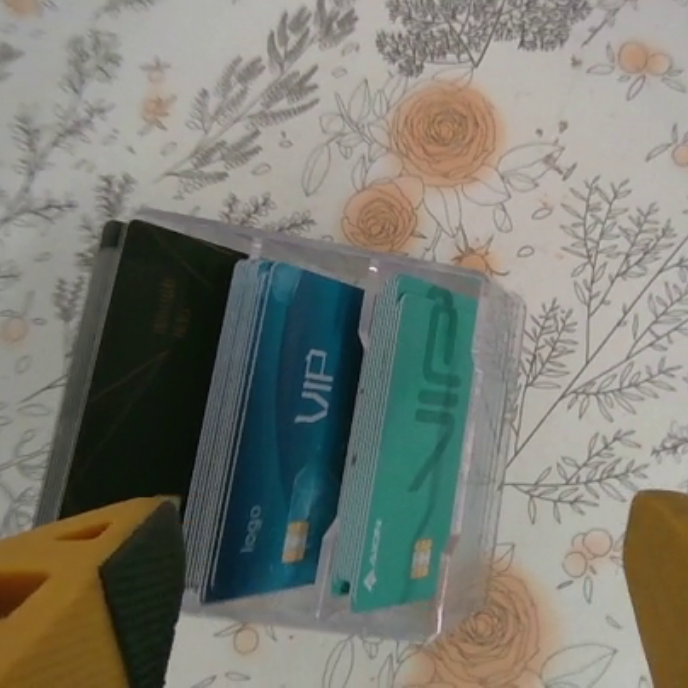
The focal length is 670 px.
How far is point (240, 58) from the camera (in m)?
0.259
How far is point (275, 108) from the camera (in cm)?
25.5
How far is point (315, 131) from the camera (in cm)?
25.3
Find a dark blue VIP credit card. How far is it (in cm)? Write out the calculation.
Pixel: (302, 389)
Opposite edges: (262, 593), (323, 276)
Size in the image = √((323 − 262)² + (593 − 276)²) = 323 px
True size ≈ 8.7 cm
Distance from the camera = focal length × true size ÷ size in the image = 670 × 8.7 ÷ 323 = 18.0 cm
